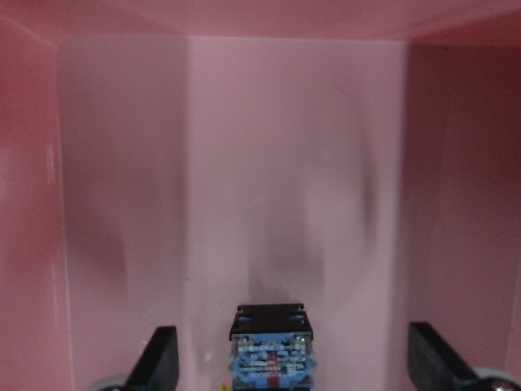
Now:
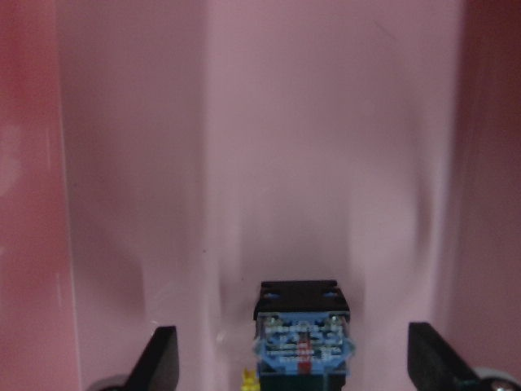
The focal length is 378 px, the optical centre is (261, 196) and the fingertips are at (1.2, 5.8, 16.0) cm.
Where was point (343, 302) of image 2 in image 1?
[307, 323]
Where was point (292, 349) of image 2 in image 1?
[262, 366]
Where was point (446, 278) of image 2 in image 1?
[399, 299]
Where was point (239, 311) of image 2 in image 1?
[217, 333]
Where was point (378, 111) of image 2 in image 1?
[336, 157]
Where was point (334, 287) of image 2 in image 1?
[300, 310]
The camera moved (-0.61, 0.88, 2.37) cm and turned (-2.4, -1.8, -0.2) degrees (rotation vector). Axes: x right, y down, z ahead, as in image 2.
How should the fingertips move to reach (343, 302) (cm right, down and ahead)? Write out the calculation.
Same point in image 1: (307, 323)
Lens distortion: small
With the camera's turn undone = (307, 323) rotated by (2.4, 1.8, 0.2) degrees = (318, 306)
Parallax in x = 318 - 343 = -25 px
Pixels from centre = 318 - 261 = 57 px
Depth = (focal length * move right - pixels from centre * move ahead) / parallax = (378 * (-0.61) - 57 * 2.37) / (-25) = (-230.58 - 135.09) / (-25) = -365.67 / (-25) = 14.6 cm
Right of the camera = (x - centre x) * depth / focal length = (343 - 261) * 14.6 / 378 = 3.2 cm
Down from the camera = (y - centre y) * depth / focal length = (302 - 196) * 14.6 / 378 = 4.1 cm
From the fingertips = (right, down, depth) - fingertips = (3.2, 4.1, 14.6) - (1.2, 5.8, 16.0) = (2.0, -1.7, -1.4) cm
Between the fingers? maybe
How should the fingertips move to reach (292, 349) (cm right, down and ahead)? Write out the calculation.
Same point in image 1: (262, 366)
Lens distortion: small
With the camera's turn undone = (262, 366) rotated by (2.4, 1.8, 0.2) degrees = (273, 347)
Parallax in x = 273 - 292 = -19 px
Pixels from centre = 273 - 261 = 12 px
Depth = (focal length * move right - pixels from centre * move ahead) / parallax = (378 * (-0.61) - 12 * 2.37) / (-19) = (-230.58 - 28.44) / (-19) = -259.02 / (-19) = 13.6 cm
Right of the camera = (x - centre x) * depth / focal length = (292 - 261) * 13.6 / 378 = 1.1 cm
Down from the camera = (y - centre y) * depth / focal length = (349 - 196) * 13.6 / 378 = 5.5 cm
From the fingertips = (right, down, depth) - fingertips = (1.1, 5.5, 13.6) - (1.2, 5.8, 16.0) = (-0.1, -0.3, -2.4) cm
Between the fingers? yes
